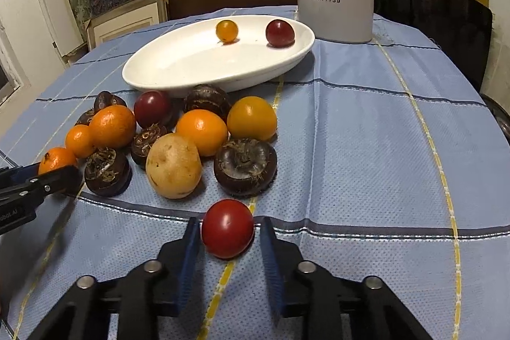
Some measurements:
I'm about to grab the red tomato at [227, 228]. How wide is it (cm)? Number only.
2.8

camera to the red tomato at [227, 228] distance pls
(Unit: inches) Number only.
4.4

